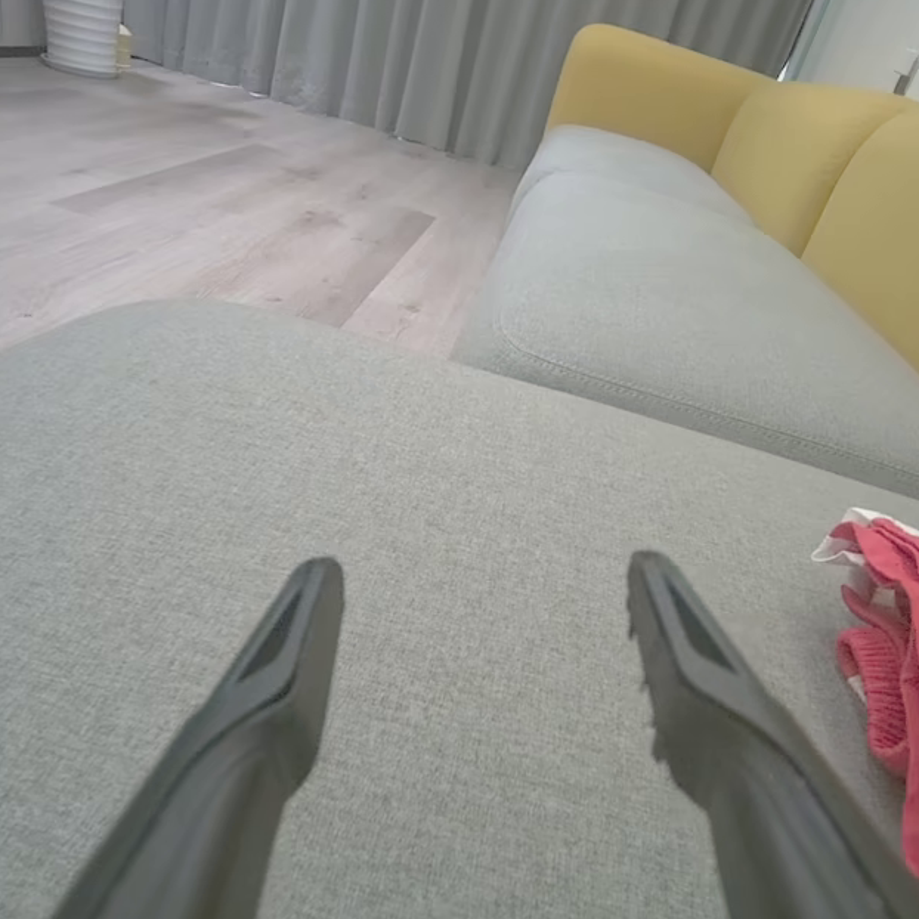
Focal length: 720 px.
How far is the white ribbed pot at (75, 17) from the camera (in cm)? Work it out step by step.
Real size ≈ 27.7 cm
Endpoints: (44, 14), (119, 23)
Size in pixels = sqrt((119 - 44)^2 + (23 - 14)^2) = 76 px
Depth = focal length * real size / size in pixels = 720 * 27.7 / 76 = 262.4 cm
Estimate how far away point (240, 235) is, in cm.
171.3
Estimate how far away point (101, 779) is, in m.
0.190
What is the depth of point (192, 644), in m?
0.229
